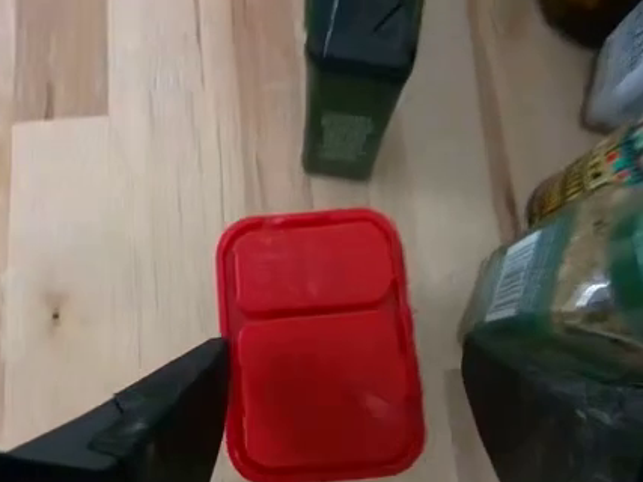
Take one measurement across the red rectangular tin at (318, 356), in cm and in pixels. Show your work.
Real span ≈ 6.1 cm
Edge pixels: (306, 213), (329, 481)
Span in the image = √((329 - 306)² + (481 - 213)²) = 269 px
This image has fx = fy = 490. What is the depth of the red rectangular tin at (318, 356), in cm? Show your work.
Depth = focal length · real span / span in the image = 490 · 6.1 / 269 = 11.1 cm
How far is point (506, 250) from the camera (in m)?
0.17
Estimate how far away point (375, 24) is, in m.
0.14
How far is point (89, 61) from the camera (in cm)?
22.4
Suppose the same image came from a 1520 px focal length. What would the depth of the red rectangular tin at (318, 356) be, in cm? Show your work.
Depth = focal length · real span / span in the image = 1520 · 6.1 / 269 = 34.5 cm
